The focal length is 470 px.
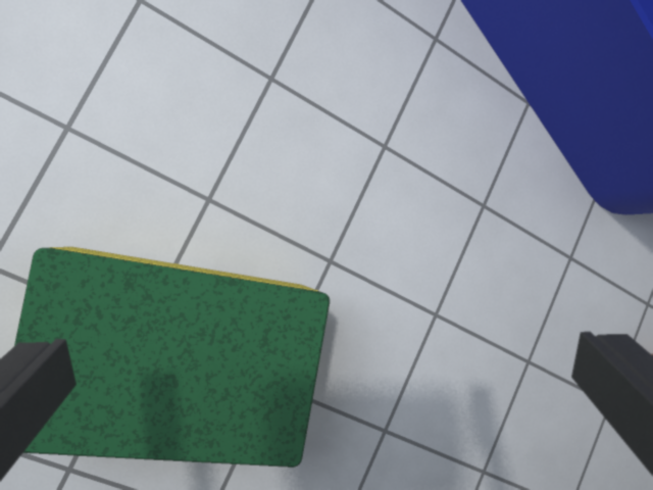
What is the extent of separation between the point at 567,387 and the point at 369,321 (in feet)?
0.34

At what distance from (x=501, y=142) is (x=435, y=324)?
0.278ft

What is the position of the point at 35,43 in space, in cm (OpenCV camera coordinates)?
(-9.7, -6.7, 15.7)

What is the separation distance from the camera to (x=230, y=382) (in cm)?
14.2

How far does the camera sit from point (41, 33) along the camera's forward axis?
0.515ft

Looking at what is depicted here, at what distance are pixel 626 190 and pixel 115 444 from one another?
21.5 cm

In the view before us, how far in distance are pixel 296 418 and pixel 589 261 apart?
15.8 centimetres

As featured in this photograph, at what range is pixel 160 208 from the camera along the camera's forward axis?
168 millimetres

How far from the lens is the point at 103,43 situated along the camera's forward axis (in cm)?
16.2

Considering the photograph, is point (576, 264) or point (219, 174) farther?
point (576, 264)

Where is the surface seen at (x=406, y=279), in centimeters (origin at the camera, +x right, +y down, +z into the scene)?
(3.3, 1.4, 19.5)

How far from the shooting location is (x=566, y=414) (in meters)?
0.22

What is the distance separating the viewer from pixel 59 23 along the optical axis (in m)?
0.16

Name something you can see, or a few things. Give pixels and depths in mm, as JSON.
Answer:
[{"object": "sponge", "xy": [174, 358], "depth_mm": 137}]

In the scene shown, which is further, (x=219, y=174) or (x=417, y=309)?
(x=417, y=309)

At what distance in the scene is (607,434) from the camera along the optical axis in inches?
8.83

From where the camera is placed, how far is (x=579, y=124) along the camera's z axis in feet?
0.65
